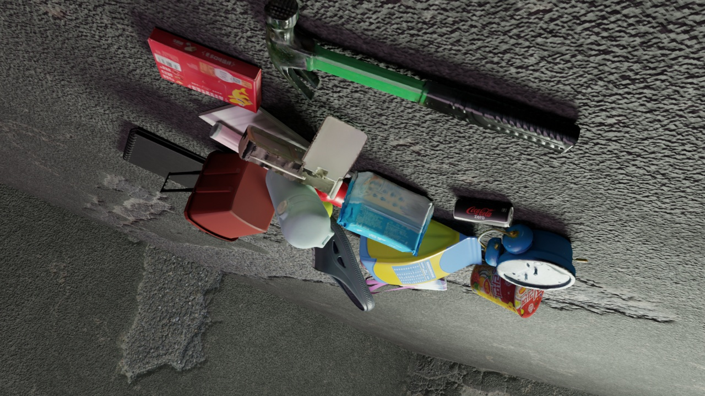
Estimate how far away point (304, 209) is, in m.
0.691
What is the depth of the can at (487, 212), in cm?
74.1
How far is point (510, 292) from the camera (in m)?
0.914
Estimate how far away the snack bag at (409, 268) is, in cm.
92.5
